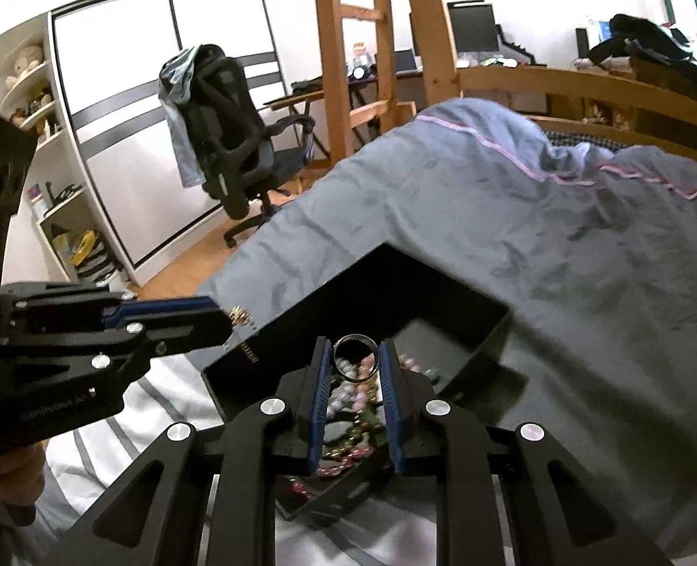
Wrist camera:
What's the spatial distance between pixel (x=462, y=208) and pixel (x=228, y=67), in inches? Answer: Roughly 47.3in.
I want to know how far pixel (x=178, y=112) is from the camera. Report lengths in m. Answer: Roughly 1.016m.
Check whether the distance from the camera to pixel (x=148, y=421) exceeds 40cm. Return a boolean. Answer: False
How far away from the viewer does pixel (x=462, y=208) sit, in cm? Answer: Roughly 33.8cm.
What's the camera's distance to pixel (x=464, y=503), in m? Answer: Roughly 0.048m.
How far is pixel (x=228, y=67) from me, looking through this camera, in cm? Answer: Roughly 97.9cm.
